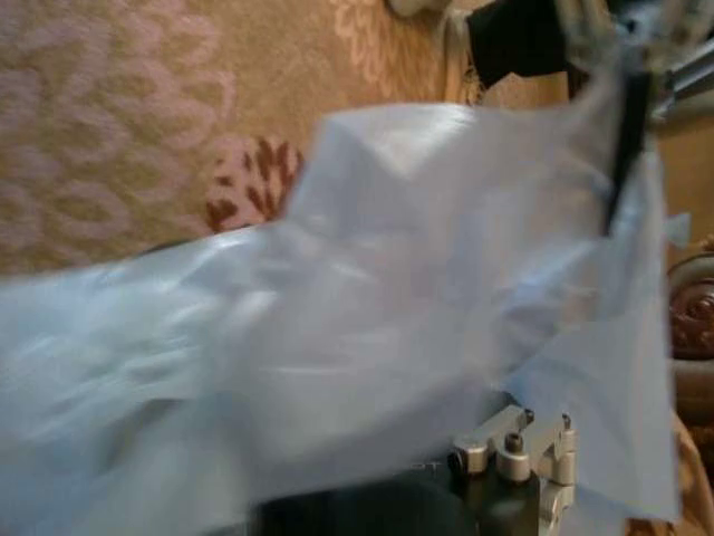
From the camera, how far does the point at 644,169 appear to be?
0.179 meters

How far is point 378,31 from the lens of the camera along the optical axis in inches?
28.77

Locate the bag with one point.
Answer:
(335,336)

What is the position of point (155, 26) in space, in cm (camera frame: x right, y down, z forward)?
(-24.0, -21.9, 42.1)

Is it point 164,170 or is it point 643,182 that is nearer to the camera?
point 643,182

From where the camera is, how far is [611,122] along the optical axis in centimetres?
17.3

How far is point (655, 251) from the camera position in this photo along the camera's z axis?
0.617ft

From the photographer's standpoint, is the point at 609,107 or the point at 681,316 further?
the point at 681,316

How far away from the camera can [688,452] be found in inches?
25.71

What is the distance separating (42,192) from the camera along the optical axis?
344 millimetres

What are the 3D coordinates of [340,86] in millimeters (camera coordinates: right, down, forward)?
(-35, -253, 647)

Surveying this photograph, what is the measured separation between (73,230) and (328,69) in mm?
423

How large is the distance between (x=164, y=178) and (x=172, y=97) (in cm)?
7.5

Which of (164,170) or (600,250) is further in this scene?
(164,170)

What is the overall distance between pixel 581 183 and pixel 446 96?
79.0 cm

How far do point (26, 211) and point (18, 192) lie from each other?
14mm

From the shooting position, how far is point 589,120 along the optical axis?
0.174 m

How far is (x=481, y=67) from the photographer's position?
871 millimetres
